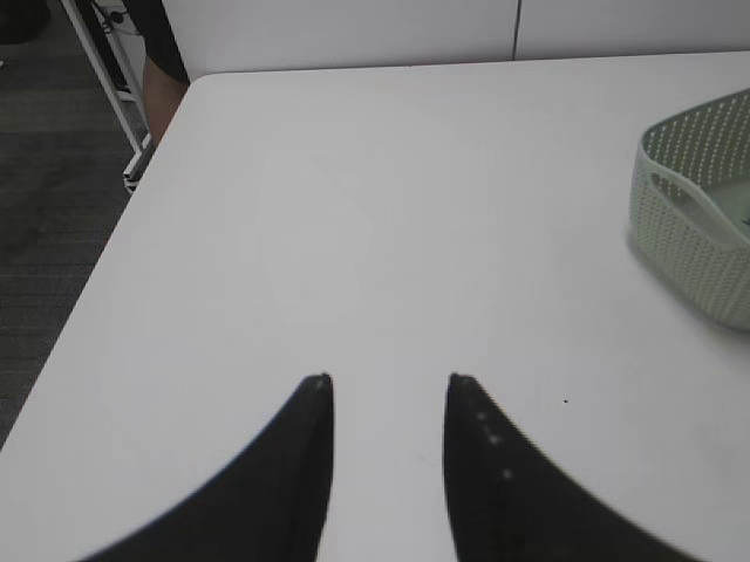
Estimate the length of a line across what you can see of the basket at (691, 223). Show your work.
True size: about 14.1 cm
Edges: (689, 109), (689, 303)
Apparent size = 303 - 109 = 194 px
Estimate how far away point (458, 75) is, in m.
0.632
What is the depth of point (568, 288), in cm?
42.5
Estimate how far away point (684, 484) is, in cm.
32.8
